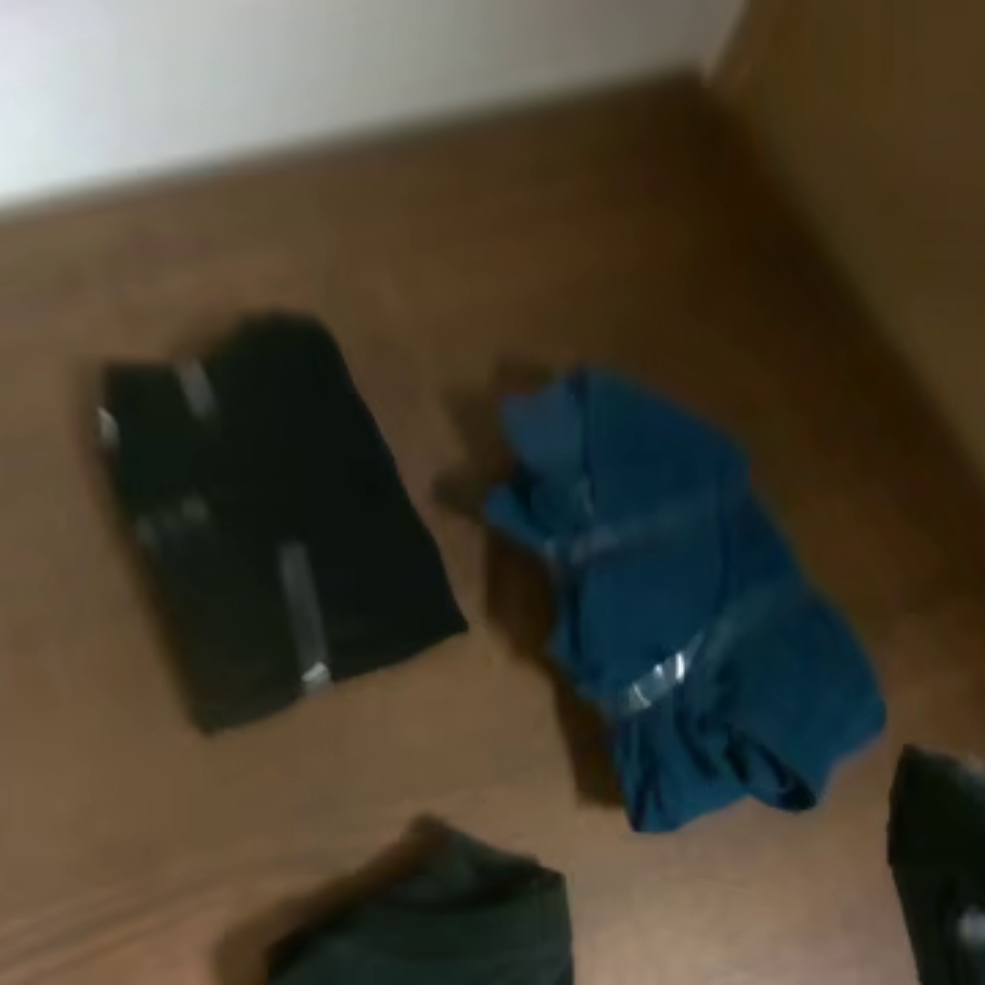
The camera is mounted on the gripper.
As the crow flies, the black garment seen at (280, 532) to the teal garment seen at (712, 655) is 203 mm.
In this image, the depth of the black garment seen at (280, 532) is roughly 414 mm.
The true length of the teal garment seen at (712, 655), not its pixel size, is 230 mm.
